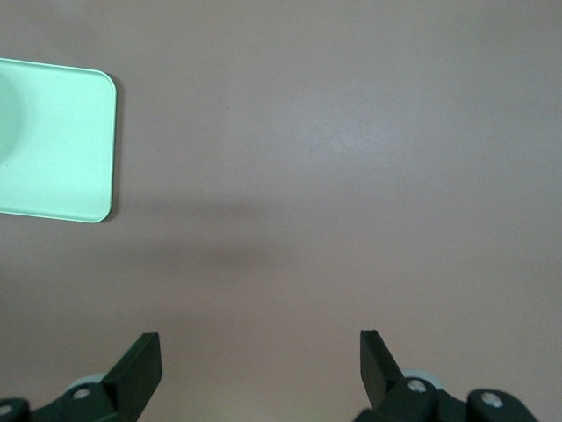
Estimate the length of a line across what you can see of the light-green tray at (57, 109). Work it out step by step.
True size ≈ 26.7 cm
Opposite edges: (52, 217), (58, 65)
Apparent size = sqrt((58 - 52)^2 + (217 - 65)^2) = 152 px
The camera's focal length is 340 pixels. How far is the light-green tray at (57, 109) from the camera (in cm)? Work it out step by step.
Depth = focal length * true size / apparent size = 340 * 26.7 / 152 = 59.7 cm
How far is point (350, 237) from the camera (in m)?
0.625
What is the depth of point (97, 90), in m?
0.585
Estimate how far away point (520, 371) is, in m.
0.661
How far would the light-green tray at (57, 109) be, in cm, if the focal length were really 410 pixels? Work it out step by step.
Depth = focal length * true size / apparent size = 410 * 26.7 / 152 = 72.0 cm
